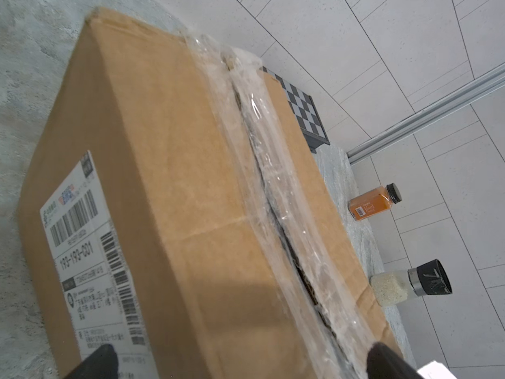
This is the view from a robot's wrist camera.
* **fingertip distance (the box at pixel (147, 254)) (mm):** 47
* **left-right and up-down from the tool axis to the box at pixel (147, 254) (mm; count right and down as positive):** [-29, -36]
